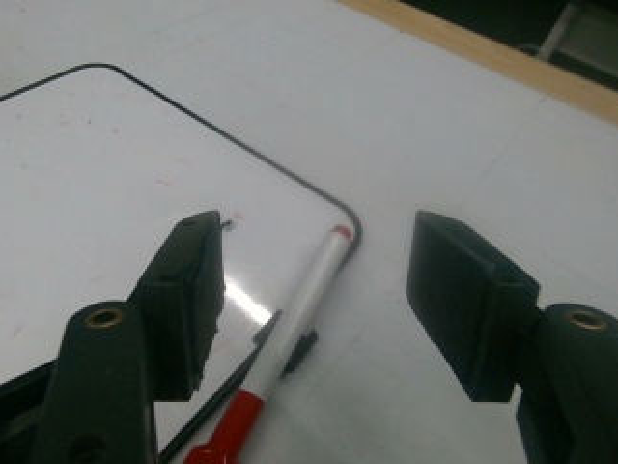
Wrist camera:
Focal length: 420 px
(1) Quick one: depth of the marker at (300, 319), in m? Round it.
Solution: 0.15 m
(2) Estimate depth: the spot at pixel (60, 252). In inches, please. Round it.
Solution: 7 in
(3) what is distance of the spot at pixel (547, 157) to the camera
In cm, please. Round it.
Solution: 26 cm
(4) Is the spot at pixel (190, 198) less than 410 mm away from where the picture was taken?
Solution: yes
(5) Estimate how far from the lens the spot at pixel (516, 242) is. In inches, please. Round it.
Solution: 8 in
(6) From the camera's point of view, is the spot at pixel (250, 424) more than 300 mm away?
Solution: no
